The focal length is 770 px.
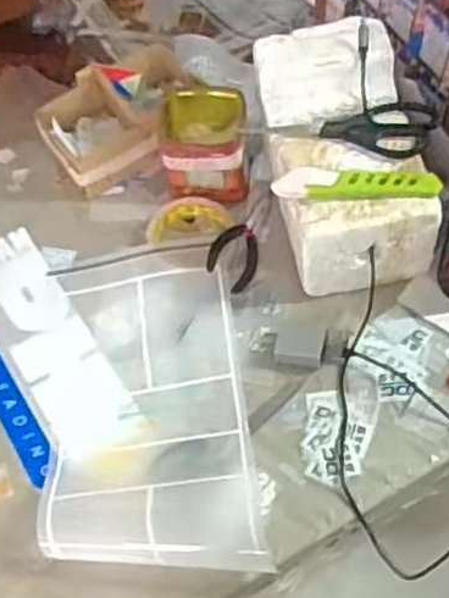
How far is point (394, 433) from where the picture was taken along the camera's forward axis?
2.381ft

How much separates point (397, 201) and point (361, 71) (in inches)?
6.27

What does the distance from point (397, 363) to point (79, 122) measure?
1.605 feet

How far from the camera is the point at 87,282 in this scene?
86.5 centimetres

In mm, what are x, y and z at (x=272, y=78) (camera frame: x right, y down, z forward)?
(52, -222, 812)

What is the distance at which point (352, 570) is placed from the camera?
0.882 meters

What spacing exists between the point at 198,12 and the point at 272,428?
0.656 metres

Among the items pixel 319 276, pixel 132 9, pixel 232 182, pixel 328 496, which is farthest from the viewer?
pixel 132 9

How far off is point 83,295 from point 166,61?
0.321 metres

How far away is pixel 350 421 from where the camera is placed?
740 millimetres

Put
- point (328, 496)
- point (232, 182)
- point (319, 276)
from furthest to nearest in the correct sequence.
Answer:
point (232, 182) > point (319, 276) > point (328, 496)

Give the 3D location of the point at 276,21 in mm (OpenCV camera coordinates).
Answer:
(75, -375, 1096)

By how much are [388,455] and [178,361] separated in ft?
0.760

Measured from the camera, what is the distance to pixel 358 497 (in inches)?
27.38

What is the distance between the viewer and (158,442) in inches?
29.42

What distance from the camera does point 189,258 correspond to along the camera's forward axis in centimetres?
88.8

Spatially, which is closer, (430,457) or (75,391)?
(430,457)

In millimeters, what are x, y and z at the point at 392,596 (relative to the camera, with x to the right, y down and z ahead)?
(193, 344, 849)

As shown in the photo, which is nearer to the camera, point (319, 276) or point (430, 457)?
point (430, 457)

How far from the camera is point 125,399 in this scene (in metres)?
0.776

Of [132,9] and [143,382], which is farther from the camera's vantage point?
[132,9]

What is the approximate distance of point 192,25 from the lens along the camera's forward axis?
1125mm

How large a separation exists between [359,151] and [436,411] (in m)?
0.272
